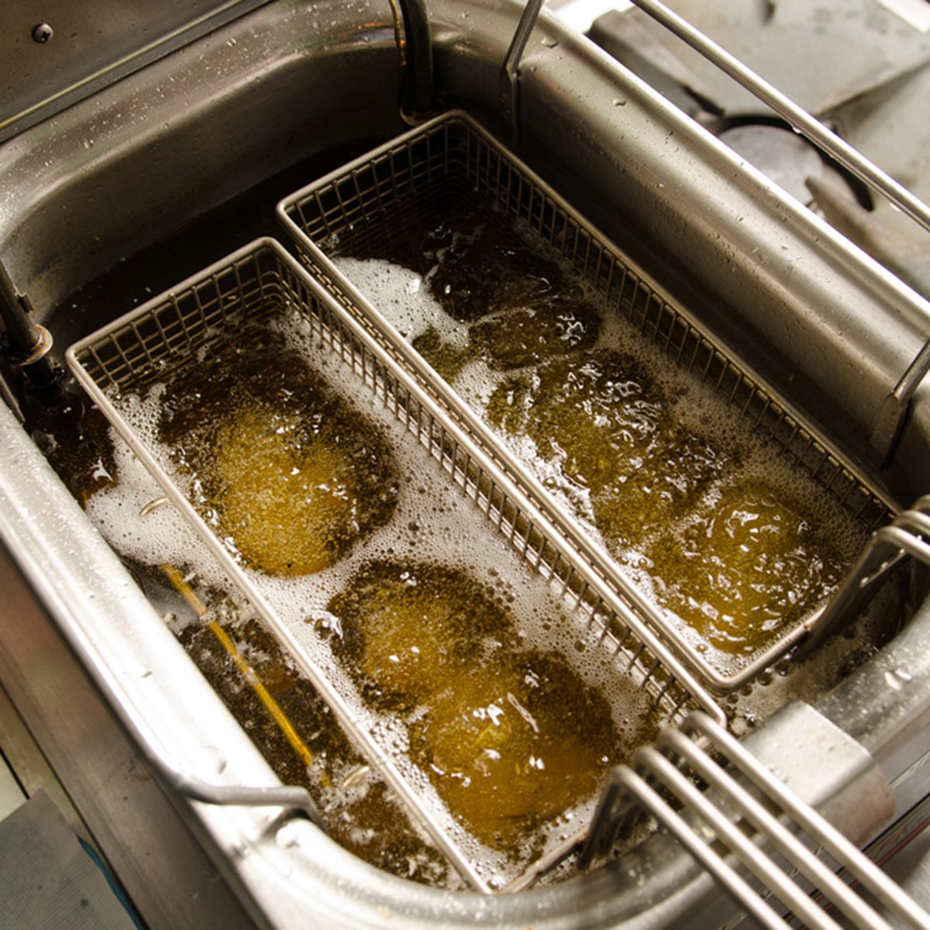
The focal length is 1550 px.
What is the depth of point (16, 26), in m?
0.598
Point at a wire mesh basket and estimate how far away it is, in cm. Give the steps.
Position in the image: (434, 448)
Edge pixels: (173, 290), (592, 801)
Apparent size = √((592 - 173)² + (801 - 290)²) = 661 px
Physical size ≈ 27.0 cm
Depth = focal length · physical size / apparent size = 1550 · 27.0 / 661 = 63.3 cm
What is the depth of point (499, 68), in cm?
67.4
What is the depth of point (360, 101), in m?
0.700
